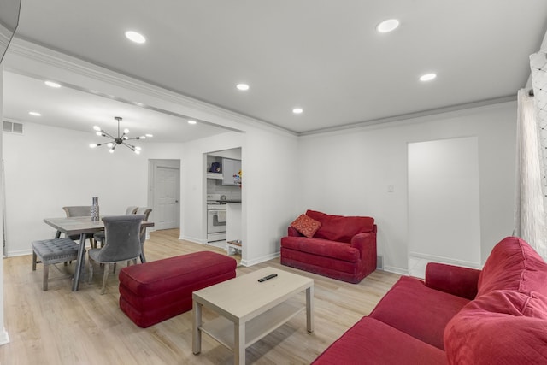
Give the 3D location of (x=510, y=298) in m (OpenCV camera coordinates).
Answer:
(0.90, 0.44, 0.91)

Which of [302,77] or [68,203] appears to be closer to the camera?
[302,77]

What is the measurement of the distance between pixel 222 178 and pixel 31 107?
395 cm

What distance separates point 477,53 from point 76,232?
184 inches

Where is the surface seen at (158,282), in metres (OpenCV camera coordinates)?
(-1.08, 0.94, 2.26)

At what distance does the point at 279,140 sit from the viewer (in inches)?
185

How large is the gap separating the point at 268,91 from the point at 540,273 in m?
2.73

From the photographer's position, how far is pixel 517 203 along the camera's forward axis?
2.15 meters

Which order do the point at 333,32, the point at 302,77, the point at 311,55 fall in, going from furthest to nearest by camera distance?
the point at 302,77
the point at 311,55
the point at 333,32

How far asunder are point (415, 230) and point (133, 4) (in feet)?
16.4

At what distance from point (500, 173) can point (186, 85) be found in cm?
405

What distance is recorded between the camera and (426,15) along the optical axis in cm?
164

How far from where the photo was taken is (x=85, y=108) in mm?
3695

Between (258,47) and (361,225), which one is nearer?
(258,47)

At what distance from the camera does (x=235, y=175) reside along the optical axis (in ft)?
23.2

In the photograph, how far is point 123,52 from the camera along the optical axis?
210cm

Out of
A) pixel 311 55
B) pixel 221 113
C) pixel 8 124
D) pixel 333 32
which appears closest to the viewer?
pixel 333 32

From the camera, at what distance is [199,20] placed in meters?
1.70

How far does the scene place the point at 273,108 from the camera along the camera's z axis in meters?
3.59

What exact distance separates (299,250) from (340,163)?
178 cm

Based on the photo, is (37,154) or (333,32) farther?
(37,154)

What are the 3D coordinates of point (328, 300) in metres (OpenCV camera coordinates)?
(0.64, 1.36, 2.79)

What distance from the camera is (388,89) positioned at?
2.84 meters
